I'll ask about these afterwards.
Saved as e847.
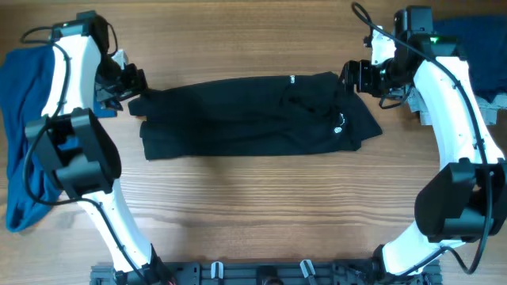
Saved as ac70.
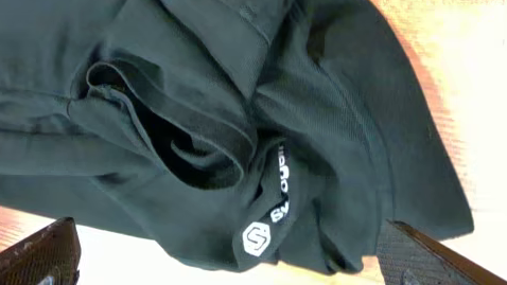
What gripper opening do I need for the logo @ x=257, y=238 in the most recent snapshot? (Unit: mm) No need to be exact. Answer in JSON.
{"value_mm": 16}
